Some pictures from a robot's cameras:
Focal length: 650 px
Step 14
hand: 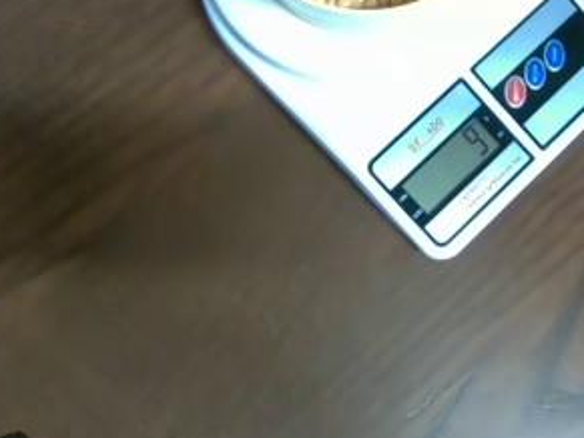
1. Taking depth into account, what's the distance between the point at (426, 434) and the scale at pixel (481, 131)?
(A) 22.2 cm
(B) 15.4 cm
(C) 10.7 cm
B
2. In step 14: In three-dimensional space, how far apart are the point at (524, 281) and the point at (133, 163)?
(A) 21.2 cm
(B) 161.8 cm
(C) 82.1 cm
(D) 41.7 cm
A
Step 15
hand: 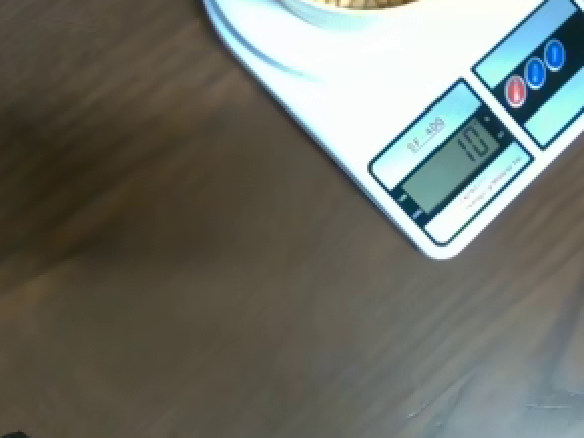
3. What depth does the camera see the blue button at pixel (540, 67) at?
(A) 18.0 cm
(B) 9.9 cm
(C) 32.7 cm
C
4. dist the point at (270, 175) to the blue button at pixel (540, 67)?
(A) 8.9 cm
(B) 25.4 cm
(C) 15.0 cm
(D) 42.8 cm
C
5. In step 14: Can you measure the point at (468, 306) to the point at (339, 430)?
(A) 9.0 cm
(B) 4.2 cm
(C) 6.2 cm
A
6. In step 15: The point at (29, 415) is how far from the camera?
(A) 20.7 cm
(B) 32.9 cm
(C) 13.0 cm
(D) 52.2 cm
B
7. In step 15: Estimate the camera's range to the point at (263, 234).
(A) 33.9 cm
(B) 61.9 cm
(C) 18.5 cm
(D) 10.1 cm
A
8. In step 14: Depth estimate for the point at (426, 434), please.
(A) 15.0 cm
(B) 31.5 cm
B
